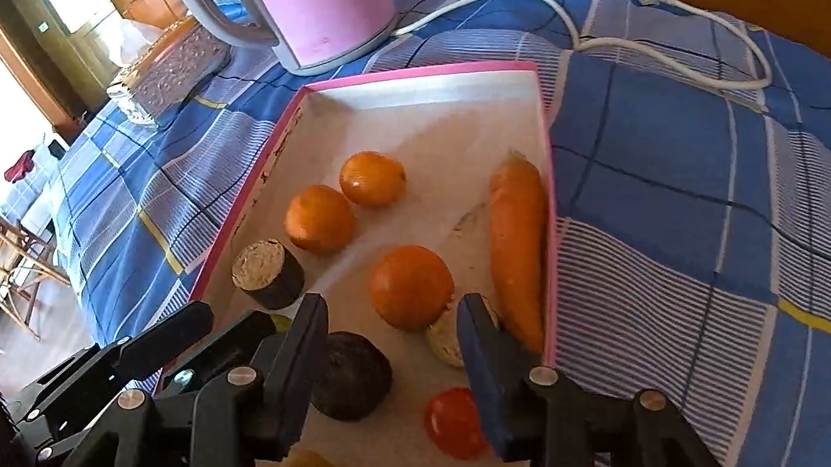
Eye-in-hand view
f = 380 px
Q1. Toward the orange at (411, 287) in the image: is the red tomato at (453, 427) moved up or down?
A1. Up

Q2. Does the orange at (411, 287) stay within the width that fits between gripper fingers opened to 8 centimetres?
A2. Yes

